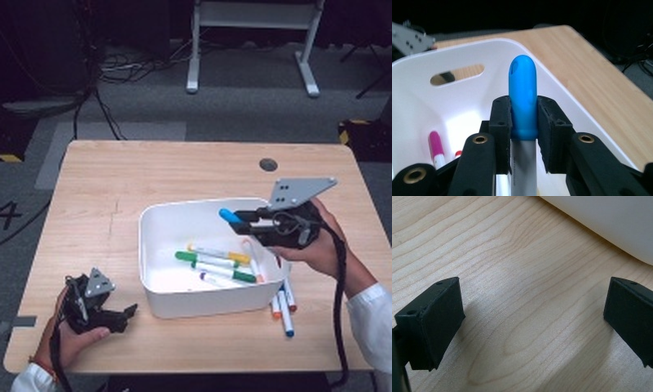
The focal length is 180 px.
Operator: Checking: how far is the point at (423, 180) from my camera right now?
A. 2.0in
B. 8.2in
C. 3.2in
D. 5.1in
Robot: A
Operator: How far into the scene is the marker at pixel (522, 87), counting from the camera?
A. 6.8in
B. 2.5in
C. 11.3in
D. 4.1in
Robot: D
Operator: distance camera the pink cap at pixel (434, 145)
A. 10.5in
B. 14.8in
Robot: A
